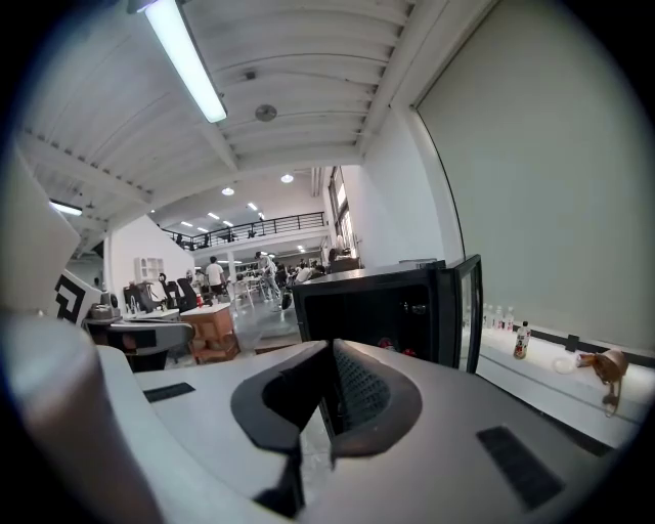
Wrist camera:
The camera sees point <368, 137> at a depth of 1.93 m.
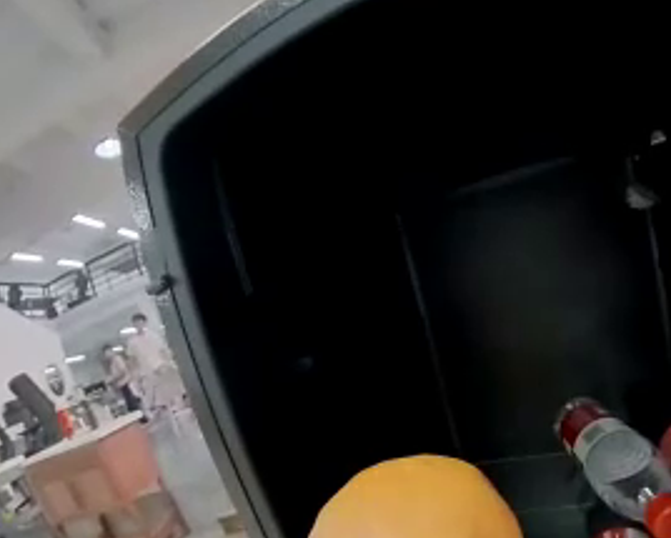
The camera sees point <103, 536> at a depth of 1.94 m.
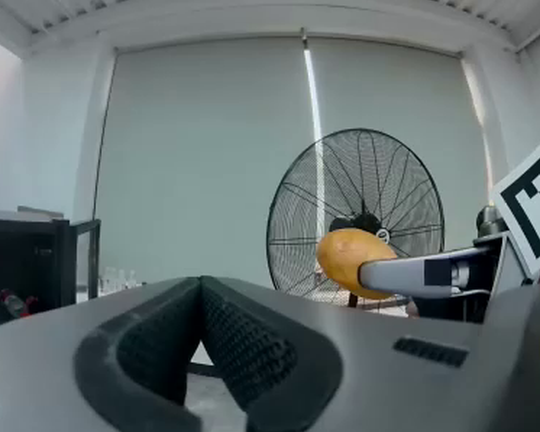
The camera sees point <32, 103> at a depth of 1.17 m.
